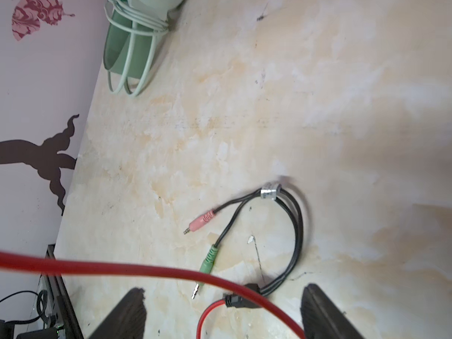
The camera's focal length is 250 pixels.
In this image, is the green plug located at 208,262 less than 6 centimetres from the tips of the fingers? (yes/no)
No
how far sideways is the pink plug located at 206,217 from the tool tip
Roughly is fine. Spell it out.
Left one centimetre
Is the pink plug located at 206,217 beyond where the jaws end up after a 5 centimetres advance along their pointing direction? (yes/no)
Yes
